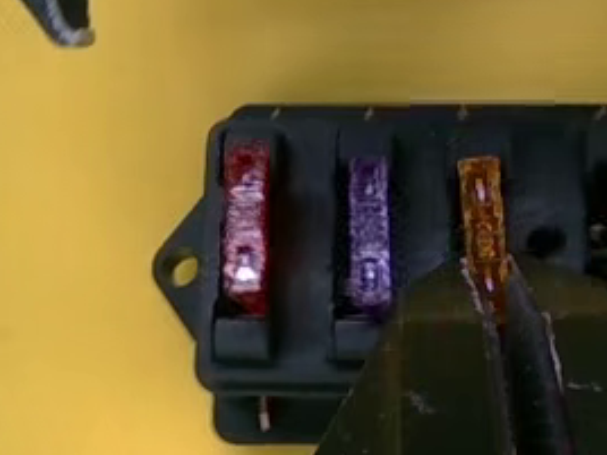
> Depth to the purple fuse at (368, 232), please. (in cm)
Approximately 10.9 cm.
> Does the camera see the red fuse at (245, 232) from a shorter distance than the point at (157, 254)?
yes
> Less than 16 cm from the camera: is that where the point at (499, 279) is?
yes
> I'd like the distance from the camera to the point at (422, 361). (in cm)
About 7.2 cm.
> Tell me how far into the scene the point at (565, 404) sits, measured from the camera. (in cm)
The camera is 6.6 cm from the point at (565, 404).
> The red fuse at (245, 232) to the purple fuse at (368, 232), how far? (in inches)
They're about 0.6 in apart.
